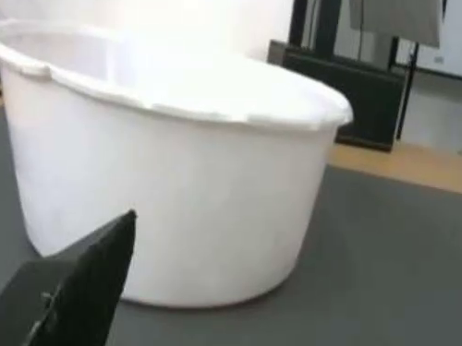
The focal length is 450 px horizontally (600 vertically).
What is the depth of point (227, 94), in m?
0.396
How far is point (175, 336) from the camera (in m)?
0.250
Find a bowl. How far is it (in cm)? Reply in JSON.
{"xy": [170, 161], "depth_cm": 22.2}
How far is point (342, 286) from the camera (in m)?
0.335
